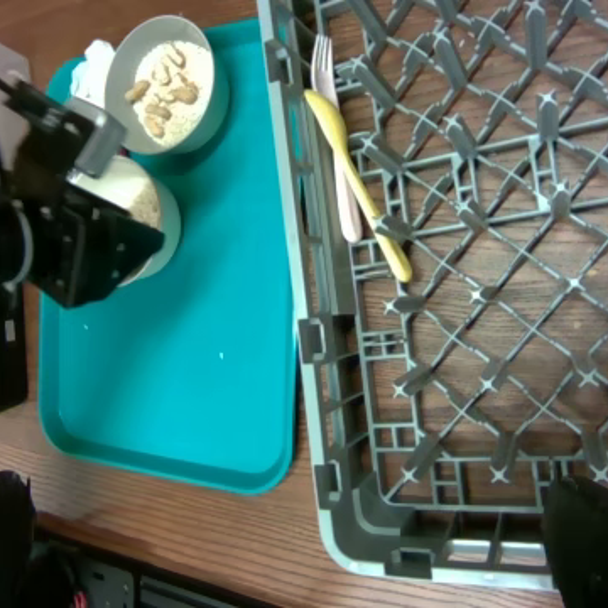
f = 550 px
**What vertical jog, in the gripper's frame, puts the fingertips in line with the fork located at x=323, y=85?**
up by 4.8 cm

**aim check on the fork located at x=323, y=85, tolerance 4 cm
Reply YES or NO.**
NO

